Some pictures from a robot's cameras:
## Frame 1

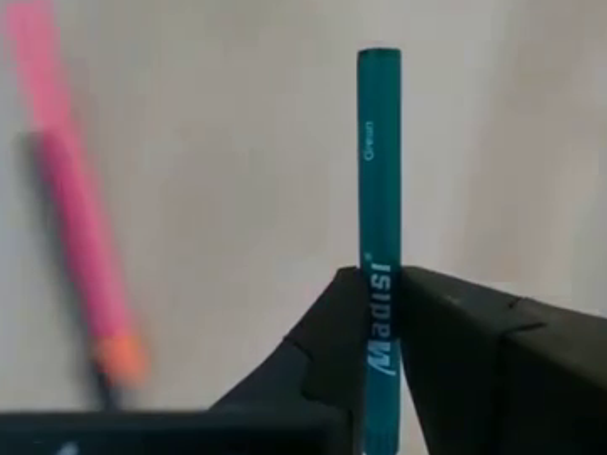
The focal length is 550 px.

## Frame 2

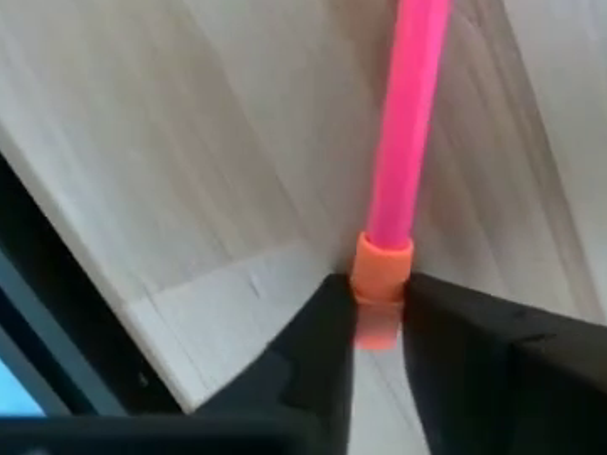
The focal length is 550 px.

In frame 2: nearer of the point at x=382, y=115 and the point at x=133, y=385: the point at x=382, y=115
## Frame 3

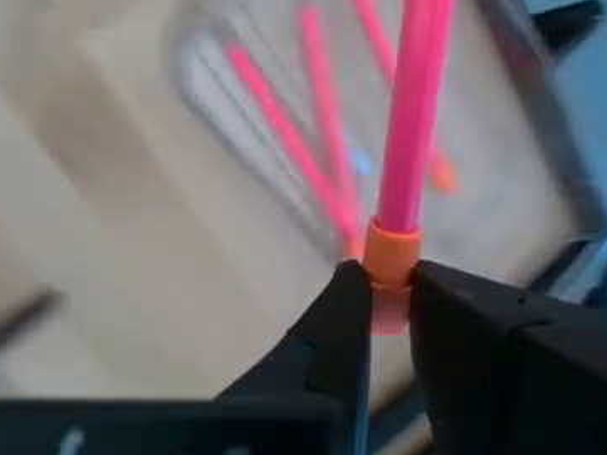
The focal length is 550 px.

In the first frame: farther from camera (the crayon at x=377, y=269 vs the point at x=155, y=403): the point at x=155, y=403
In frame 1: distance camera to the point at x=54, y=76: 0.245 meters
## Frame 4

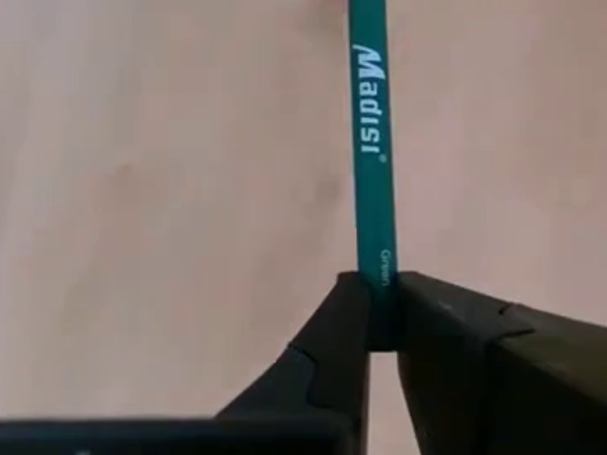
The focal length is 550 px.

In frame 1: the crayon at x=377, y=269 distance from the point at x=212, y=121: 0.172 meters
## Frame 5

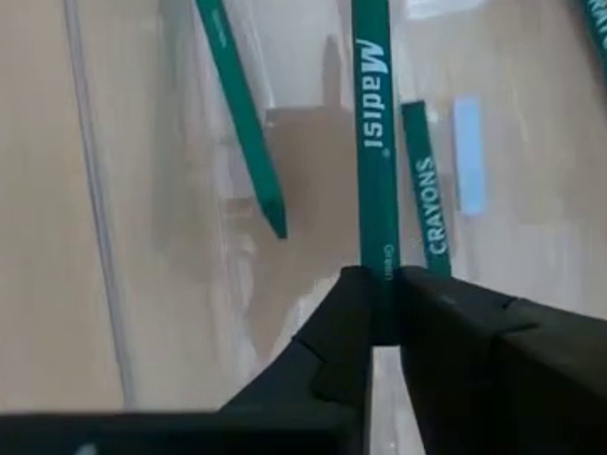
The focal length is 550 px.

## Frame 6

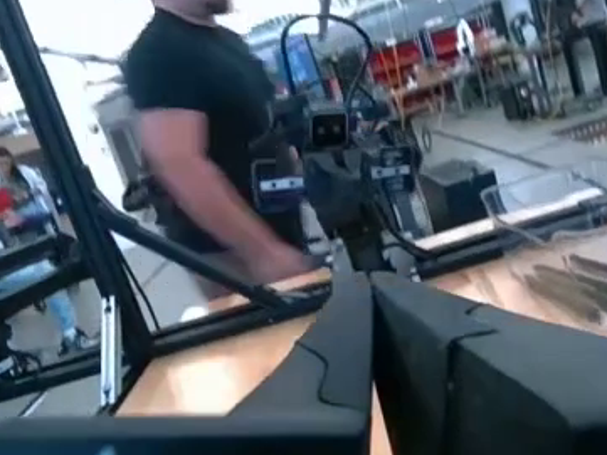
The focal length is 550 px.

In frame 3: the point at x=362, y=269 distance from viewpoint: 0.105 meters
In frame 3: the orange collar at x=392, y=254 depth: 0.099 meters
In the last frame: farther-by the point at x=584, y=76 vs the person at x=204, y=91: 2.740 meters
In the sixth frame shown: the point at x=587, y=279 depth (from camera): 0.601 meters
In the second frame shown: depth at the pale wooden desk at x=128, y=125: 0.091 meters
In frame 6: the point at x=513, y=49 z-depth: 3.788 meters
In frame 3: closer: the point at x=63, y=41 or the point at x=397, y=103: the point at x=397, y=103
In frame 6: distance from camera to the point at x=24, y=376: 0.826 meters
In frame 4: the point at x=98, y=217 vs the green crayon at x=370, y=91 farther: the point at x=98, y=217
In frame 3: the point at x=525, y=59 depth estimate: 0.374 meters
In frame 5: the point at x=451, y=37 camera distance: 0.184 meters
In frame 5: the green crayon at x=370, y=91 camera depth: 0.097 meters
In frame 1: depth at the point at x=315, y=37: 0.252 meters
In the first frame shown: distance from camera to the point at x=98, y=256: 0.254 meters
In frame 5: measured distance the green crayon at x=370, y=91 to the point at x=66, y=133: 0.128 meters
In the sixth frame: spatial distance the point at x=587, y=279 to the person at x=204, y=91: 0.696 meters
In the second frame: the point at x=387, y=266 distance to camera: 0.089 meters
